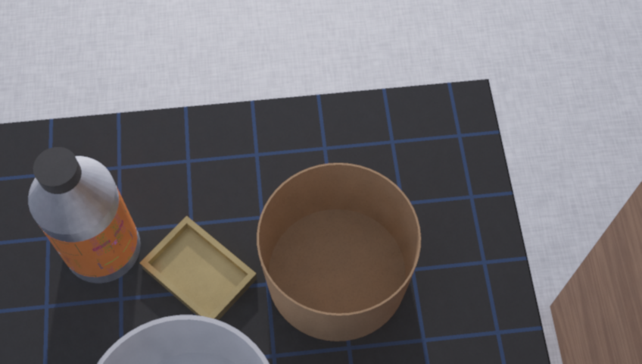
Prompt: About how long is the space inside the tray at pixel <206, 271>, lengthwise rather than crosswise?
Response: 0.07 meters

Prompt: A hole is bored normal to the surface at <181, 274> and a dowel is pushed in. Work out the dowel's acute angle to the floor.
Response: 90°

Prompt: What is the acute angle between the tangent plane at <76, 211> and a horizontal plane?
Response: 58°

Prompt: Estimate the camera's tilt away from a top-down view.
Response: 26°

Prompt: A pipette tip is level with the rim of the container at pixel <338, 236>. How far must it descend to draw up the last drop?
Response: 0.08 meters

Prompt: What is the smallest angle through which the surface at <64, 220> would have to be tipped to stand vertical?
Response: 32°

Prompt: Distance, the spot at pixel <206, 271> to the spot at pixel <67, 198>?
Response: 0.15 meters

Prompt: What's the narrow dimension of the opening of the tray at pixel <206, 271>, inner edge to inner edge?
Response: 0.05 meters

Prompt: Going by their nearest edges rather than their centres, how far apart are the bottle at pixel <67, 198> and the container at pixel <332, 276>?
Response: 0.10 meters

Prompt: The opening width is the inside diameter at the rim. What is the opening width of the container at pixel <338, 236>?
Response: 0.12 meters

